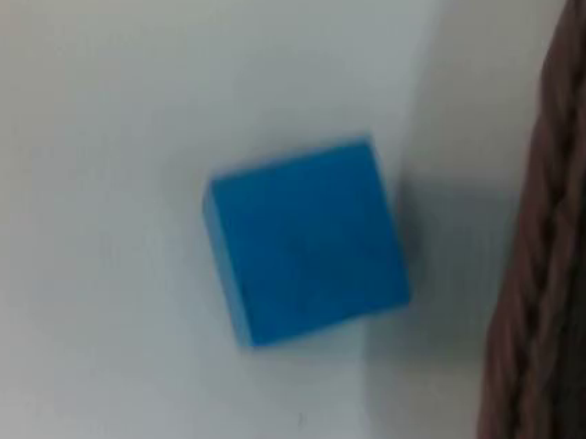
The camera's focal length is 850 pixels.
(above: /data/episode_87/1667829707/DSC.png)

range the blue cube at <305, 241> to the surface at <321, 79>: 80 mm
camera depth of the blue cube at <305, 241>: 244 mm
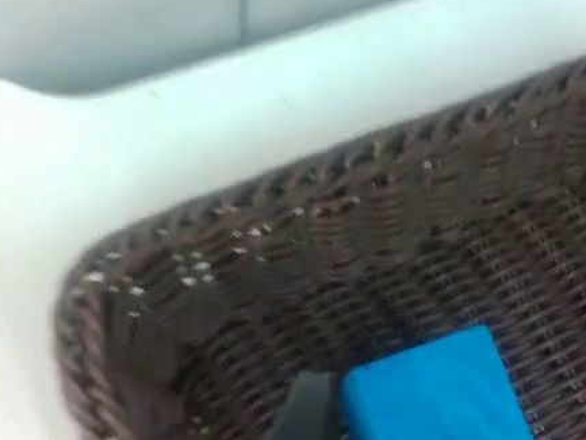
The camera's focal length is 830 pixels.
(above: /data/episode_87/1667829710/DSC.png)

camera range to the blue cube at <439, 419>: 265 mm
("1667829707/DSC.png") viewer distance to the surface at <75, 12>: 292 mm
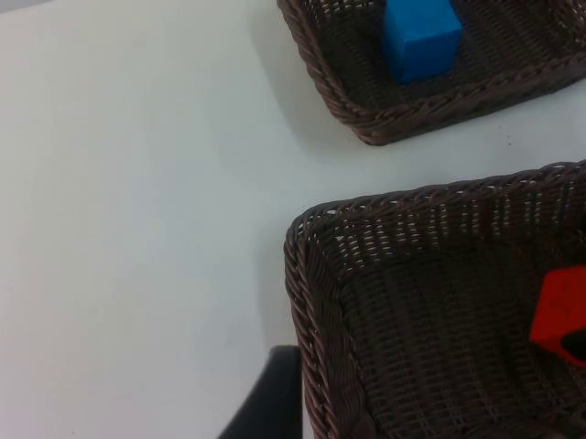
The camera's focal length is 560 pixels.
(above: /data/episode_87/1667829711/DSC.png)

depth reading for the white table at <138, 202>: 471 mm
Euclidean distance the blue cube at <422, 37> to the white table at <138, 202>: 267 mm
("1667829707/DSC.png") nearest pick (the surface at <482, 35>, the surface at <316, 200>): The surface at <316, 200>
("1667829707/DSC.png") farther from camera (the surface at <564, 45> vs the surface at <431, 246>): The surface at <431, 246>
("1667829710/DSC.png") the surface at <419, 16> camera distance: 390 mm
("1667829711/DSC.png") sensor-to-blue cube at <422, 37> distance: 454 mm
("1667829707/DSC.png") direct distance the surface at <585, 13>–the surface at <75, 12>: 162 mm
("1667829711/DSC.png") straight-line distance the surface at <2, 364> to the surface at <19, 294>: 54 mm
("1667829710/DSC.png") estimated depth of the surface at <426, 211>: 325 mm
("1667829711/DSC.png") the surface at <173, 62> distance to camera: 542 mm
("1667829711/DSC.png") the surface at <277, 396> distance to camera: 90 mm
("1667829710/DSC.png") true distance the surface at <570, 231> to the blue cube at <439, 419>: 122 mm
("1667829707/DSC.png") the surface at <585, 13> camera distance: 248 mm
